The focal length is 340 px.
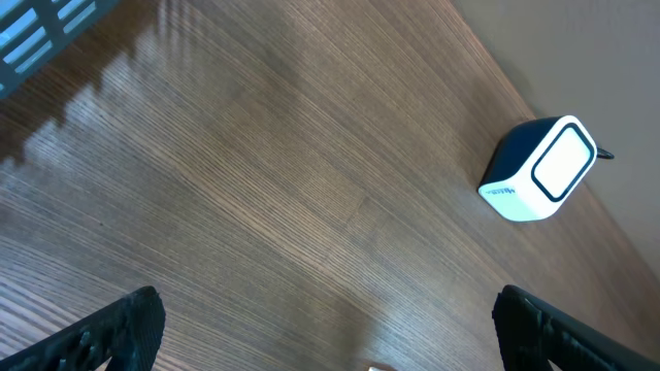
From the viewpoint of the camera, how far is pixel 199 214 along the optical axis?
0.937 ft

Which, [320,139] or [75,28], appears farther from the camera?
[320,139]

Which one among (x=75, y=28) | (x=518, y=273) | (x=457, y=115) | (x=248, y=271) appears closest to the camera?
(x=75, y=28)

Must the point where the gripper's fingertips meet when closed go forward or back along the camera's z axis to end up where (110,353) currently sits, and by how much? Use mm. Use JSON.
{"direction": "back", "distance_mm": 21}

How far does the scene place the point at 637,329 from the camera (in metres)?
0.624

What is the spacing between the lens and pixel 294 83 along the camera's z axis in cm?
33.0

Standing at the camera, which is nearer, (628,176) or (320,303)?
(320,303)

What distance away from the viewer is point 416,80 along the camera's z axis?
401 millimetres

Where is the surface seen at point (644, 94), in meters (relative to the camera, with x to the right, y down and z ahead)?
(0.379, -0.112, 0.402)

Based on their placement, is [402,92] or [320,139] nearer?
[320,139]

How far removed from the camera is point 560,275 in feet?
1.703

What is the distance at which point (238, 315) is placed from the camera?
11.70 inches

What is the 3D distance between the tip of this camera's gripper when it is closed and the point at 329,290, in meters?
0.254

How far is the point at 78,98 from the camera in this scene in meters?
0.250

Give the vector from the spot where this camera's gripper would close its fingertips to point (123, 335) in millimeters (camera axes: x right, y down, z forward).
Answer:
(-48, 1, -17)

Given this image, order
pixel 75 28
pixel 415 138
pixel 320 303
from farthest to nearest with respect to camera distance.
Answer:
pixel 415 138
pixel 320 303
pixel 75 28

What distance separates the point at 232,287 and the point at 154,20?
23.6 centimetres

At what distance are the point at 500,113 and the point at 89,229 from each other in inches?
19.39

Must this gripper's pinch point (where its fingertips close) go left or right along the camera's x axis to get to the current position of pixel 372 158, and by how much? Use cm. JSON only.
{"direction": "right", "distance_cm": 4.7}

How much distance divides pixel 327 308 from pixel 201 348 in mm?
120

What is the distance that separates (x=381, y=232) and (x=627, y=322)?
1.902 feet

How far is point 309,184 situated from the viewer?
333mm

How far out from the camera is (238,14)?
30.8 cm

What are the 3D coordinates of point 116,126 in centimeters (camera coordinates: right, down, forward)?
(-16.9, -4.7, 26.0)

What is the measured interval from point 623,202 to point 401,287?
0.460 meters

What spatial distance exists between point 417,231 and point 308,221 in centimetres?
13.8

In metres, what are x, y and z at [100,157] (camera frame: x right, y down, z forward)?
(-0.177, -0.023, 0.255)
